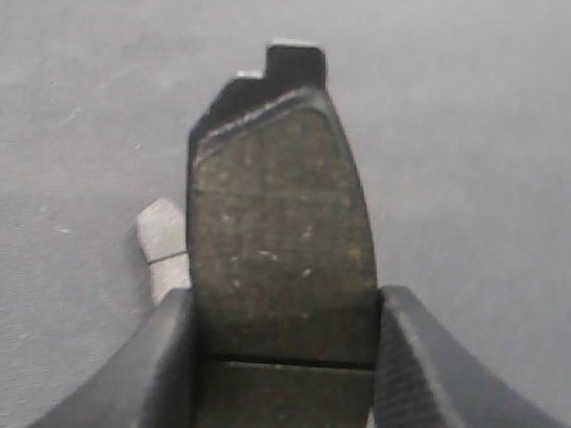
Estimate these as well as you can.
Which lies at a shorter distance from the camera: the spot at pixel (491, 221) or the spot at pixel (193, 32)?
spot at pixel (491, 221)
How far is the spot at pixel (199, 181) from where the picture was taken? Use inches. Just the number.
4.6
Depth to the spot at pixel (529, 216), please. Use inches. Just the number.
16.7
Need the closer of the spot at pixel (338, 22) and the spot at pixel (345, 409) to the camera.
spot at pixel (345, 409)
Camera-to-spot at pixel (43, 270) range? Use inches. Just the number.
15.4
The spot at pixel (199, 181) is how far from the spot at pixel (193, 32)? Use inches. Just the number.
18.8
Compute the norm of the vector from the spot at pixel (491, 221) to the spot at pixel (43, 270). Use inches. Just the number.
11.3
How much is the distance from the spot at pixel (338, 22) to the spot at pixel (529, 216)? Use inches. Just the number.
10.3
